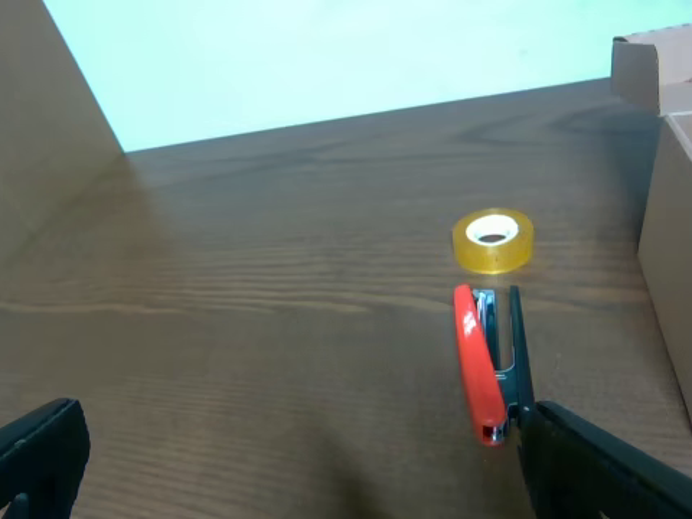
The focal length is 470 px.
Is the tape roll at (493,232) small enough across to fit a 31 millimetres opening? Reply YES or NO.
NO
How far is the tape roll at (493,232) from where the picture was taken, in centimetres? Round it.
34 centimetres
